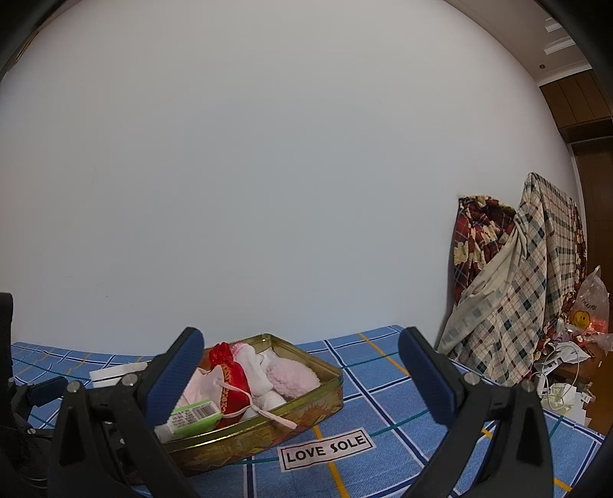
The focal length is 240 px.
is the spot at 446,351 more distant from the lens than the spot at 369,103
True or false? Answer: True
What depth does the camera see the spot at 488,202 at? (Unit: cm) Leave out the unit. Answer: 54.3
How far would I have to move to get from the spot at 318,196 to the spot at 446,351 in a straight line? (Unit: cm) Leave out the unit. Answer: 57.3
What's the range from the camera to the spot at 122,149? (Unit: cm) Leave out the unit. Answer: 36.7
